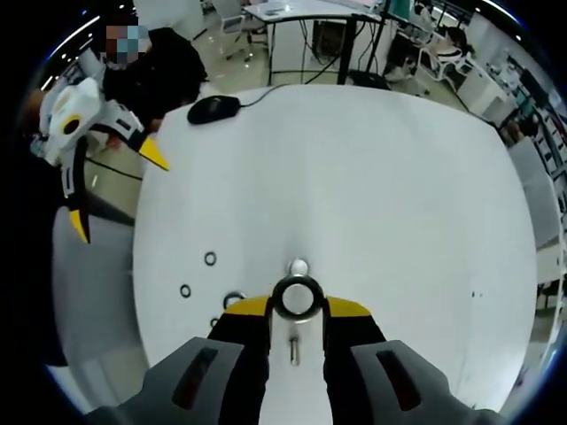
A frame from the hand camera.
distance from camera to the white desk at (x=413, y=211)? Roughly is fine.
24 centimetres.
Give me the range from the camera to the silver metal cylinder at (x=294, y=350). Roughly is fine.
17 centimetres.
